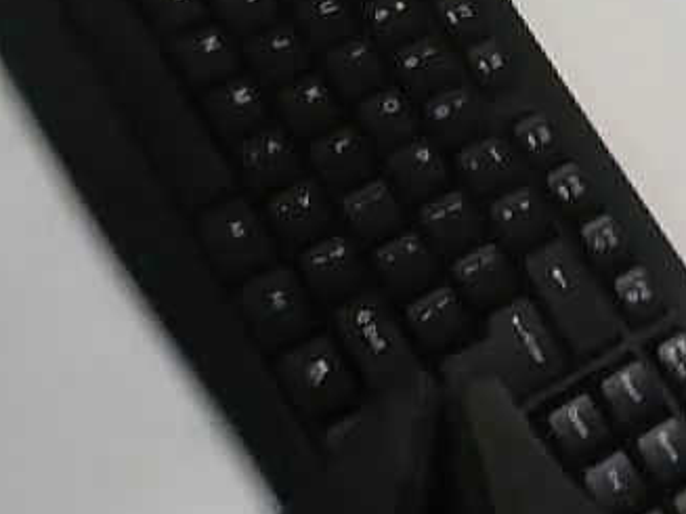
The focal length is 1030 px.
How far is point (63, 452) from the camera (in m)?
0.287
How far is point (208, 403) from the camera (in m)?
0.297
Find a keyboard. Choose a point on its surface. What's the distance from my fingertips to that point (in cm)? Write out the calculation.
Where the fingertips would meet: at (439, 500), depth ≈ 12.0 cm
Keyboard: at (313, 126), depth ≈ 30.9 cm
Forward = object depth − fingertip depth = 30.9 − 12.0 = 18.9 cm
Right of the fingertips ≈ -3.5 cm
Down from the fingertips ≈ -5.9 cm
Total distance = √(forward² + right² + down²) = √(18.9² + (-3.5)² + (-5.9)²) = 20.1 cm
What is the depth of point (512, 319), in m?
0.294
